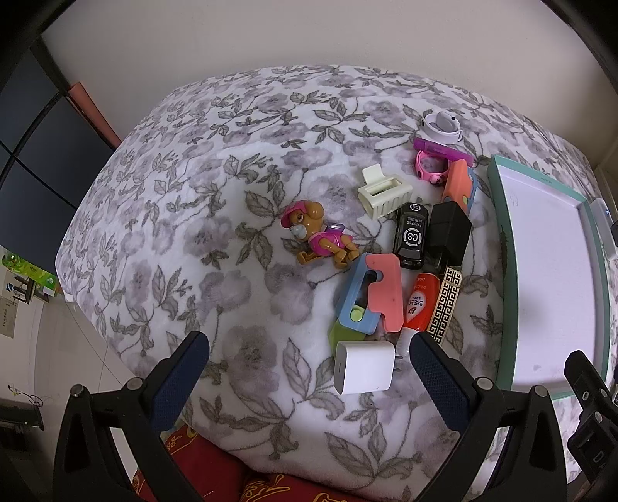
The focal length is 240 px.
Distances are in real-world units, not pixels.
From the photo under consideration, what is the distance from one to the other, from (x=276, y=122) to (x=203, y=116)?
0.202 m

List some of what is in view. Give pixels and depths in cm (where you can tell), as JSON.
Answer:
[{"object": "black adapter", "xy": [448, 231], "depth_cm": 18.1}, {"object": "white ring-shaped case", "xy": [442, 125]}, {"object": "toy dog", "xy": [316, 239], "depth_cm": 21.5}, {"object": "pink watch", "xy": [430, 166], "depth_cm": 25.7}, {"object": "black toy car", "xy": [411, 235], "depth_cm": 20.2}, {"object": "red tube", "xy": [419, 305], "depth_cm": 18.6}]

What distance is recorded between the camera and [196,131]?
1.250ft

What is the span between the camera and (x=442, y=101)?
0.303 m

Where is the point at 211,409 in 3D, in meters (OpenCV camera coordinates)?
(-0.100, 0.148, 0.197)

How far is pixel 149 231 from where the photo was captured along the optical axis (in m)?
0.300

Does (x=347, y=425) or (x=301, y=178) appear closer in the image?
(x=347, y=425)

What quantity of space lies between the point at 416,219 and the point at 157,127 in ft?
2.078

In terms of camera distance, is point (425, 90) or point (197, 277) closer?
point (197, 277)

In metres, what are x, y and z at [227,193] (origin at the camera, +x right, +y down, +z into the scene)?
(-0.108, -0.096, 0.294)

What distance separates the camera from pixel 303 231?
0.710 feet

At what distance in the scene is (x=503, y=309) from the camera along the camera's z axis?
181 mm

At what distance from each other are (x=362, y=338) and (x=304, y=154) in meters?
0.241

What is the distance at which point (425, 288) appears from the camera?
189mm

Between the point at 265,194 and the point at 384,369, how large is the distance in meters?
0.233

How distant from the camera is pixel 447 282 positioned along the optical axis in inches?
7.54

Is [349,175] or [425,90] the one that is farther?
[425,90]

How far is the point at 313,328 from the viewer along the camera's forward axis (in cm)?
21.4
